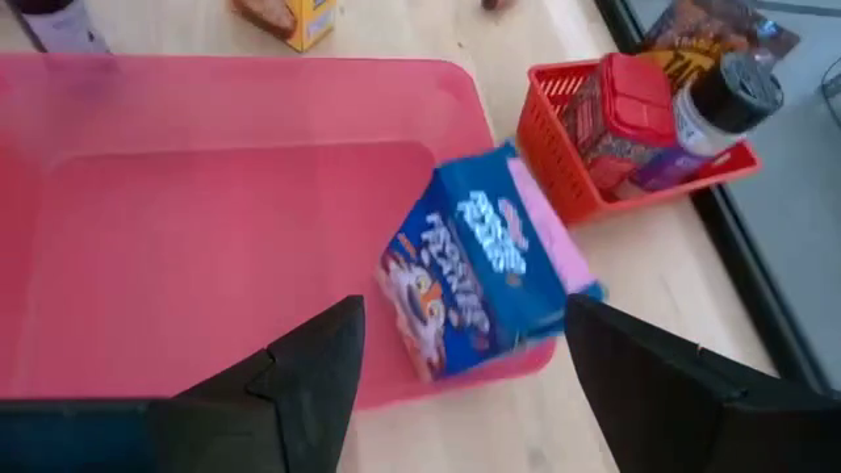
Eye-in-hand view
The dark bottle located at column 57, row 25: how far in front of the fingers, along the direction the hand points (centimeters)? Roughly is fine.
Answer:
15 cm
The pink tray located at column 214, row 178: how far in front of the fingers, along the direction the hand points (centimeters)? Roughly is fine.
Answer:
16 cm
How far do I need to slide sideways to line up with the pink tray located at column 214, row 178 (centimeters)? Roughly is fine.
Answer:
left 14 cm
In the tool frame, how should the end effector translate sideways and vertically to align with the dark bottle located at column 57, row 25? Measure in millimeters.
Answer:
left 203 mm, then up 83 mm
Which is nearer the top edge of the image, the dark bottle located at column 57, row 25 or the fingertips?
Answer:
the dark bottle located at column 57, row 25
